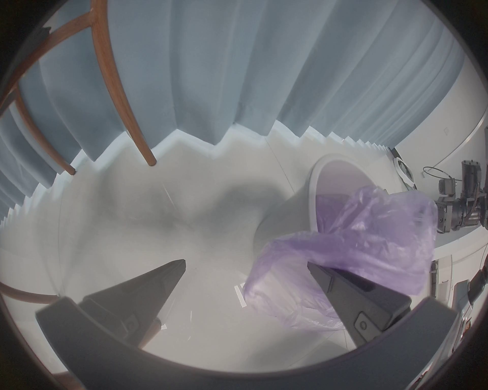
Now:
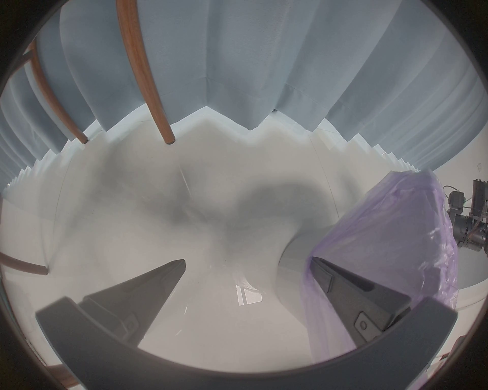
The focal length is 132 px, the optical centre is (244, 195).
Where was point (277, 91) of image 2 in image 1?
[233, 109]
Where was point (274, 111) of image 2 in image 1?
[233, 124]
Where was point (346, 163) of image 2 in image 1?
[302, 157]
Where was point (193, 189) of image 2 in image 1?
[177, 201]
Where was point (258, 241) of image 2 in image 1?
[235, 231]
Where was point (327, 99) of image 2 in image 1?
[274, 109]
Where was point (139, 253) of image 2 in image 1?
[143, 260]
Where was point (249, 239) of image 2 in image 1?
[228, 232]
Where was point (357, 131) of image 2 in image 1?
[307, 126]
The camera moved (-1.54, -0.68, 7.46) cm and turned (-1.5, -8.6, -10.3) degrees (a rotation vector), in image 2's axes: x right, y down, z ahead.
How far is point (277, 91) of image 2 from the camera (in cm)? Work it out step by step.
In image 1: (233, 109)
Lens distortion: too large to triangulate
Depth ≈ 26.0 cm
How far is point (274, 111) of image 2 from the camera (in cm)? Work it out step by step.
In image 1: (233, 124)
Lens distortion: too large to triangulate
Depth ≈ 39.6 cm
